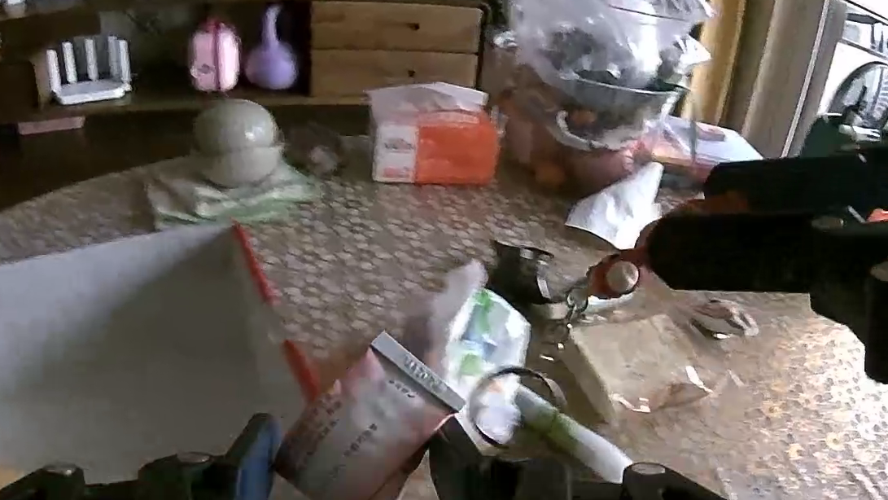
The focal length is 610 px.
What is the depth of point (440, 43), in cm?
169.6
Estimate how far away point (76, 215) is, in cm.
57.8
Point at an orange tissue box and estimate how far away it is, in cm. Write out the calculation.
Location: (433, 131)
Edge pixels: (371, 133), (498, 133)
Apparent size = 498 − 371 = 127 px
Physical size ≈ 13.4 cm
Depth = focal length × physical size ÷ apparent size = 610 × 13.4 ÷ 127 = 64.4 cm
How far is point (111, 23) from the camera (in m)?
1.738
